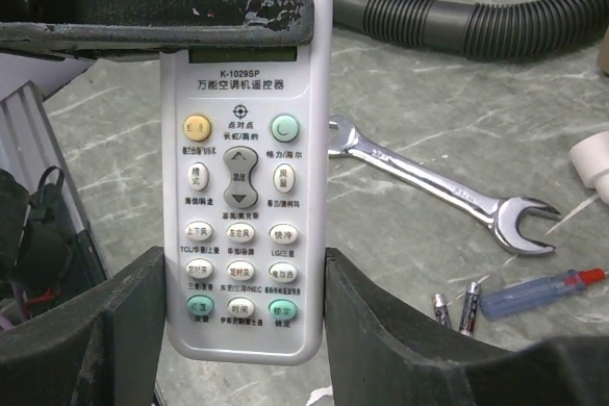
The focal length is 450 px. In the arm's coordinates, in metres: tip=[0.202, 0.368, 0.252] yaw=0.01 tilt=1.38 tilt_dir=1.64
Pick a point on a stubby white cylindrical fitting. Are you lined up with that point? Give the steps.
Stubby white cylindrical fitting: pixel (602, 154)
Where the gripper would land if lowered straight down: (244, 256)
Offset right in the image ≈ 0.198 m
Offset up in the image ≈ 0.129 m
Image right, in the arm's axes = (cos(yaw), sin(yaw)) = (cos(0.01), sin(0.01)) = (1.000, 0.010)
Image up, in the arm's axes = (-sin(yaw), cos(yaw)) = (-0.010, 1.000)
Move = offset right × image right + offset up × image up = 0.198 × (1.000, 0.010) + 0.129 × (-0.010, 1.000) = (0.197, 0.131) m
Target = tip + move = (0.202, 0.368) + (0.197, 0.131) = (0.399, 0.499) m
Length of the move = √(0.197² + 0.131²) = 0.237 m
Lined up (within 0.02 m)? 0.237 ≥ 0.02, so no
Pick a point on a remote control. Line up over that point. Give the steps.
Remote control: pixel (246, 105)
Where the gripper would land if lowered straight down: (244, 256)
Offset right in the image ≈ 0.014 m
Offset up in the image ≈ 0.029 m
Image right, in the arm's axes = (cos(yaw), sin(yaw)) = (cos(0.01), sin(0.01)) = (1.000, 0.010)
Image up, in the arm's axes = (-sin(yaw), cos(yaw)) = (-0.010, 1.000)
Move = offset right × image right + offset up × image up = 0.014 × (1.000, 0.010) + 0.029 × (-0.010, 1.000) = (0.014, 0.029) m
Target = tip + move = (0.202, 0.368) + (0.014, 0.029) = (0.216, 0.397) m
Length of the move = √(0.014² + 0.029²) = 0.032 m
Already lined up (within 0.02 m)? 0.032 ≥ 0.02, so no
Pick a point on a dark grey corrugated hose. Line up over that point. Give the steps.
Dark grey corrugated hose: pixel (479, 30)
Where the gripper would land if lowered straight down: (244, 256)
Offset right in the image ≈ 0.145 m
Offset up in the image ≈ 0.271 m
Image right, in the arm's axes = (cos(yaw), sin(yaw)) = (cos(0.01), sin(0.01)) = (1.000, 0.010)
Image up, in the arm's axes = (-sin(yaw), cos(yaw)) = (-0.010, 1.000)
Move = offset right × image right + offset up × image up = 0.145 × (1.000, 0.010) + 0.271 × (-0.010, 1.000) = (0.142, 0.272) m
Target = tip + move = (0.202, 0.368) + (0.142, 0.272) = (0.344, 0.640) m
Length of the move = √(0.142² + 0.272²) = 0.307 m
Already lined up (within 0.02 m)? 0.307 ≥ 0.02, so no
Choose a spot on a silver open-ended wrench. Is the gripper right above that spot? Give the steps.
Silver open-ended wrench: pixel (501, 212)
Where the gripper would land if lowered straight down: (244, 256)
Offset right in the image ≈ 0.128 m
Offset up in the image ≈ 0.106 m
Image right, in the arm's axes = (cos(yaw), sin(yaw)) = (cos(0.01), sin(0.01)) = (1.000, 0.010)
Image up, in the arm's axes = (-sin(yaw), cos(yaw)) = (-0.010, 1.000)
Move = offset right × image right + offset up × image up = 0.128 × (1.000, 0.010) + 0.106 × (-0.010, 1.000) = (0.127, 0.107) m
Target = tip + move = (0.202, 0.368) + (0.127, 0.107) = (0.329, 0.475) m
Length of the move = √(0.127² + 0.107²) = 0.166 m
Lined up (within 0.02 m)? 0.166 ≥ 0.02, so no
